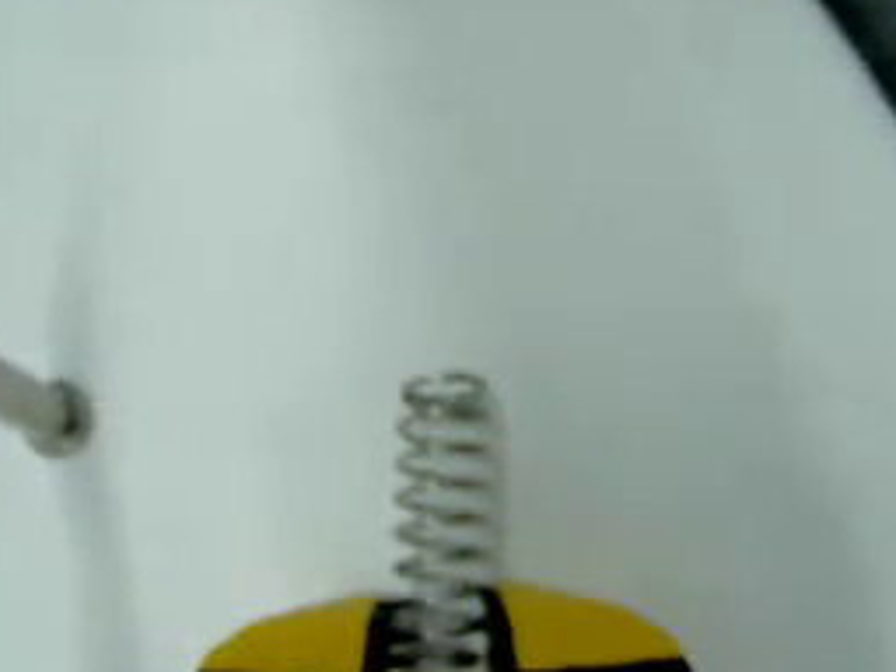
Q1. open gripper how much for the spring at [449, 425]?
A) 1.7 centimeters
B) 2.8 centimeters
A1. A) 1.7 centimeters

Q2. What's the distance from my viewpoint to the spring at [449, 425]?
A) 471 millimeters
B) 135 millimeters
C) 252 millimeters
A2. B) 135 millimeters

